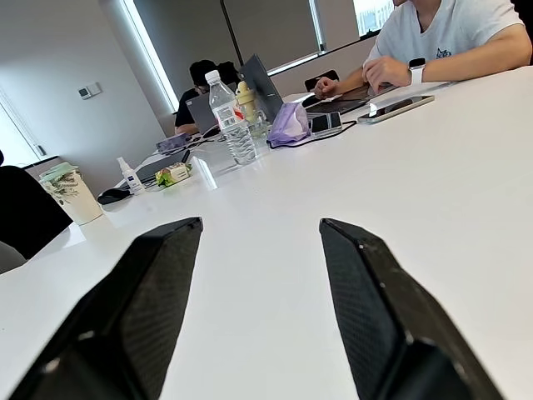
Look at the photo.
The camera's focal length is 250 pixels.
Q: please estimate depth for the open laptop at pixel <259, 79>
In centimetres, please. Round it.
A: 82 cm.
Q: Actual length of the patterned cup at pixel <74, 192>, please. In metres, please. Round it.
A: 0.15 m.
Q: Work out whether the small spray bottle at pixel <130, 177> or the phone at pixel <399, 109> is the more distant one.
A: The small spray bottle.
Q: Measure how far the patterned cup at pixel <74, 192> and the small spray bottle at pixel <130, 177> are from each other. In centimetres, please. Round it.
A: 15 cm.
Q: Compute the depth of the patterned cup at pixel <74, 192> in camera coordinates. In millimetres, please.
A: 629 mm.
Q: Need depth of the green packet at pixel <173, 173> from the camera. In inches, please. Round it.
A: 28 in.
